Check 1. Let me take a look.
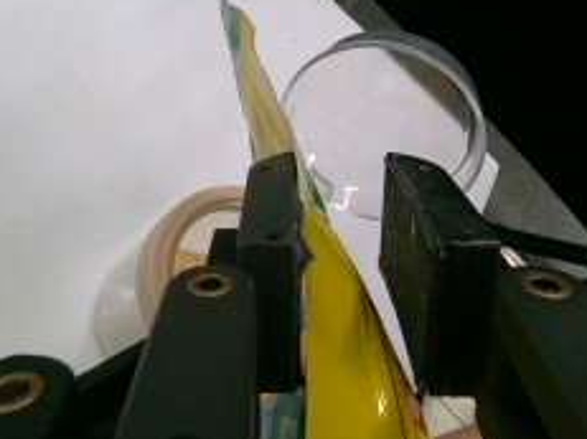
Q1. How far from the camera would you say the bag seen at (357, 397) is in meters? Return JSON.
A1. {"result_m": 0.09}

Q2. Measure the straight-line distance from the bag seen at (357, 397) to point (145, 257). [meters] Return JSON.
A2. {"result_m": 0.14}

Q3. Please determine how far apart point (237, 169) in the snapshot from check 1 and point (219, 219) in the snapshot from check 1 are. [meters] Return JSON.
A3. {"result_m": 0.11}

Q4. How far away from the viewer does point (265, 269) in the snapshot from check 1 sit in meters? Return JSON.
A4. {"result_m": 0.08}

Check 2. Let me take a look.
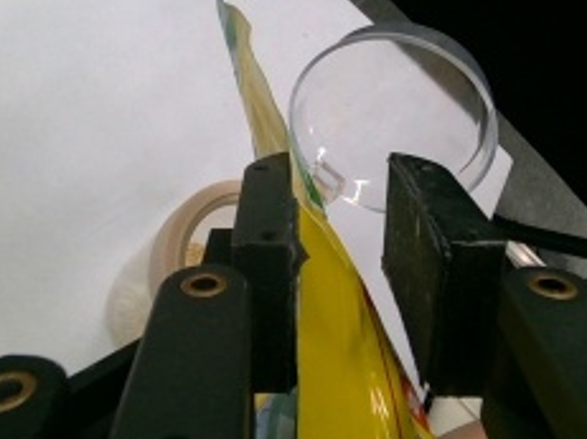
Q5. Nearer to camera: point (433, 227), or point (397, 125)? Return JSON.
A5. {"result": "point (433, 227)"}

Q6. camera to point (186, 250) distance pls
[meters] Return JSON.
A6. {"result_m": 0.21}

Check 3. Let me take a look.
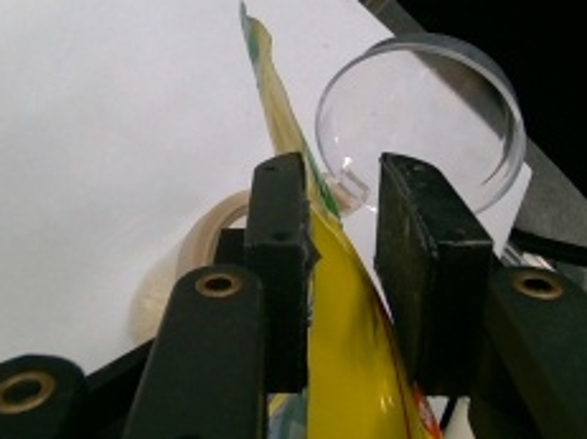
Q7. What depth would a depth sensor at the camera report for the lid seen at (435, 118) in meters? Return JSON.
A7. {"result_m": 0.21}

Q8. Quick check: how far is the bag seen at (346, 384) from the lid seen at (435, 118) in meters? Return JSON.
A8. {"result_m": 0.15}

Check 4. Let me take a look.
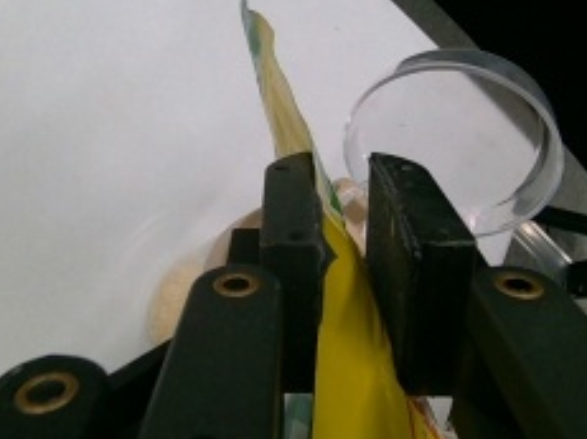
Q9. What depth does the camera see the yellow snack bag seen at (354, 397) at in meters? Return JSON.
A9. {"result_m": 0.08}

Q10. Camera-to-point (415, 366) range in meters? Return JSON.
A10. {"result_m": 0.09}

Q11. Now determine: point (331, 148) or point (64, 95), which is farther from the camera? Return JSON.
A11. {"result": "point (331, 148)"}

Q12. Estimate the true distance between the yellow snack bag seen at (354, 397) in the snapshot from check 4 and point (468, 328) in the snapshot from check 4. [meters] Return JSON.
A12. {"result_m": 0.02}

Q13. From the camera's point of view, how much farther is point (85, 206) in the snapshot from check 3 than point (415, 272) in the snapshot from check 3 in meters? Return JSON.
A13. {"result_m": 0.20}

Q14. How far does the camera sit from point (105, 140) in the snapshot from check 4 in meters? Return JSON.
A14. {"result_m": 0.29}

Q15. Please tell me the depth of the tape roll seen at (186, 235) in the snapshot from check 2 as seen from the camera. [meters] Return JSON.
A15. {"result_m": 0.21}

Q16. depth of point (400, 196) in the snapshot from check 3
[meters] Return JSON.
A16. {"result_m": 0.09}

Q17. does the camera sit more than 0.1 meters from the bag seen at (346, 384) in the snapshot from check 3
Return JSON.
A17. {"result": false}

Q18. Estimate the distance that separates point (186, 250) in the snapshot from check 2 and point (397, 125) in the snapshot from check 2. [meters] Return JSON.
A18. {"result_m": 0.10}

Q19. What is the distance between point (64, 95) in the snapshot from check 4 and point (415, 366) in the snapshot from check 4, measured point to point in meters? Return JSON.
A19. {"result_m": 0.26}

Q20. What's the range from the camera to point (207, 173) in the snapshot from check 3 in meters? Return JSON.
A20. {"result_m": 0.33}

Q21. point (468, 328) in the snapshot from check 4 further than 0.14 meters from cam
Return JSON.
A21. {"result": false}

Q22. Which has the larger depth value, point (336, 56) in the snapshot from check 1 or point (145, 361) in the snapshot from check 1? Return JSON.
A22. {"result": "point (336, 56) in the snapshot from check 1"}

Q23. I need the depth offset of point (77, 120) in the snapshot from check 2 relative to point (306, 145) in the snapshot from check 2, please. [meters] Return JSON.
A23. {"result_m": 0.08}

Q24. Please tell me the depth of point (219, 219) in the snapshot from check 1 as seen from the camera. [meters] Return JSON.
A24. {"result_m": 0.25}

